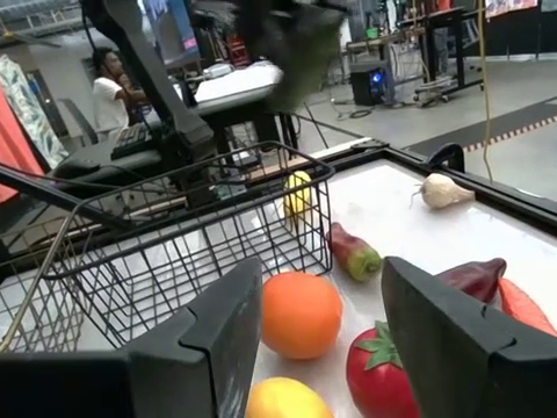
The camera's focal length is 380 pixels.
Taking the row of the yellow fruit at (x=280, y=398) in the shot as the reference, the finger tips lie above it.
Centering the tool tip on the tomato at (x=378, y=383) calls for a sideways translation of 0.046m right.
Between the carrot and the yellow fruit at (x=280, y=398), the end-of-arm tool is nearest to the yellow fruit.
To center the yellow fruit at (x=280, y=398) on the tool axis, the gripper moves 0.015m left and 0.140m down.
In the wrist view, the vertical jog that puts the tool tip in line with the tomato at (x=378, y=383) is 0.123m down.
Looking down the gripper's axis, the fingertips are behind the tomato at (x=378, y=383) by 0.082m.
